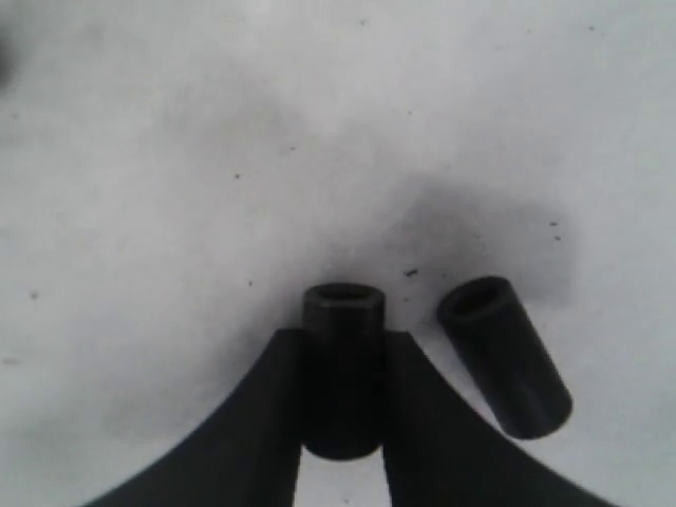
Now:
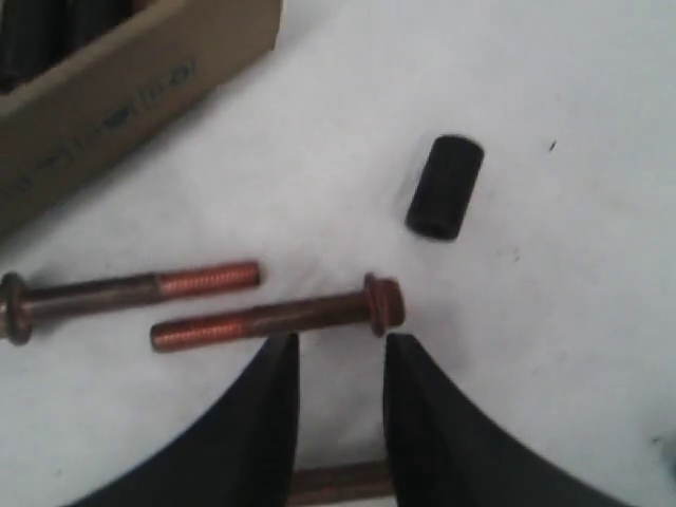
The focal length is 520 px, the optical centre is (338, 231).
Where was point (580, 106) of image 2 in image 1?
out of view
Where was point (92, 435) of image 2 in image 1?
out of view
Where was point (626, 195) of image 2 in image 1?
out of view
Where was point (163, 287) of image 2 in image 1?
out of view
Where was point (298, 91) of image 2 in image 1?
out of view
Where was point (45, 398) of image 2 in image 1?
out of view
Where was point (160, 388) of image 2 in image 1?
out of view
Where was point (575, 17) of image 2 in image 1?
out of view
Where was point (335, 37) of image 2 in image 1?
out of view
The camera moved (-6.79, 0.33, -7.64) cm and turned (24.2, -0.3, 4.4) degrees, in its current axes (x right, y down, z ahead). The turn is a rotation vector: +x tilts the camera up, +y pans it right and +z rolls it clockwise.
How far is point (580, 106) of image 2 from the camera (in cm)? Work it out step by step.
In image 1: out of view, so can't triangulate
Depth by eye ≈ 20.4 cm
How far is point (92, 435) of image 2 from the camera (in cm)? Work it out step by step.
In image 1: out of view, so can't triangulate
Depth by eye ≈ 15.1 cm
